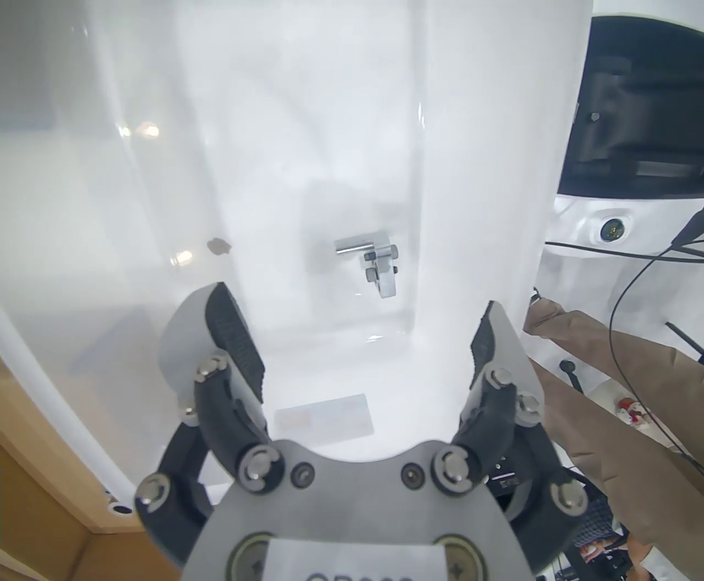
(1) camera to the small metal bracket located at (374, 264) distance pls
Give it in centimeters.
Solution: 19.2 centimeters or so.
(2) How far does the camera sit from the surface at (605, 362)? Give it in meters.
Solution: I'd estimate 0.744 meters.
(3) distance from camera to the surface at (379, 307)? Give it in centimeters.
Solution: Looks like 21.2 centimeters.
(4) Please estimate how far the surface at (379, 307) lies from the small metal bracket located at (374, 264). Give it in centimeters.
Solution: Around 3.9 centimeters.
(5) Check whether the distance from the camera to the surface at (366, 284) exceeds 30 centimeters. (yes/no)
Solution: No
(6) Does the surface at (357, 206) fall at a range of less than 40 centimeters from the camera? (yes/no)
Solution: Yes
